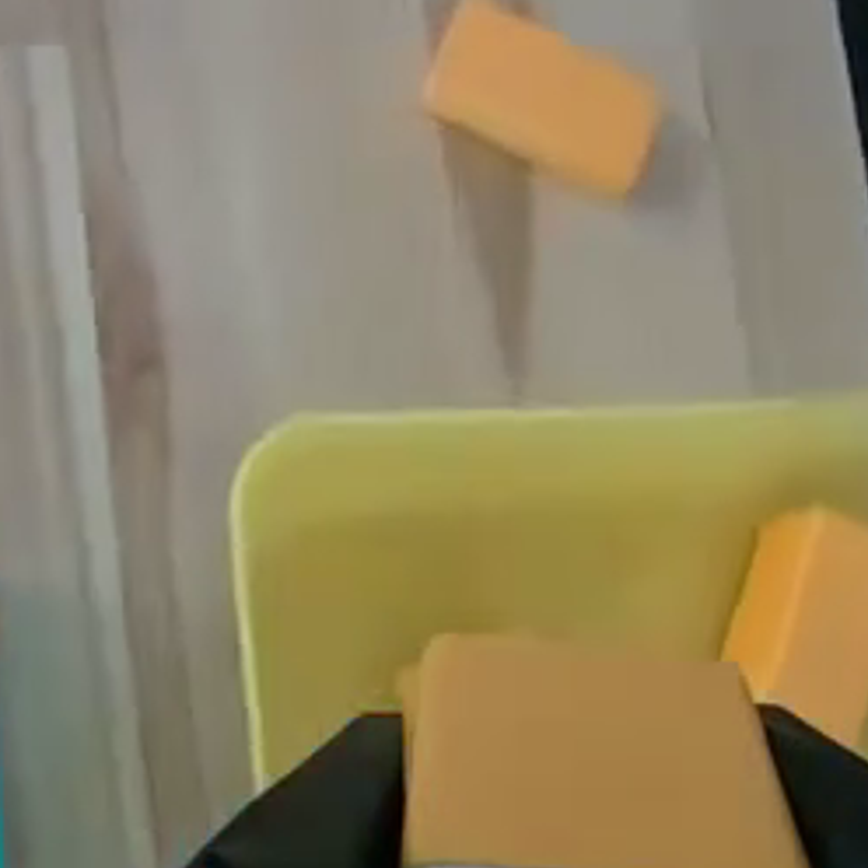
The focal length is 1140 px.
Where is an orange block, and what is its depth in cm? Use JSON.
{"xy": [523, 89], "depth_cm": 30.2}
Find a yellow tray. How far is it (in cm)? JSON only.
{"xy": [533, 523], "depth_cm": 29.7}
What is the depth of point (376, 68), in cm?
30.5
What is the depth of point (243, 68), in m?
0.295
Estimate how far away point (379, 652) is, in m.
0.285
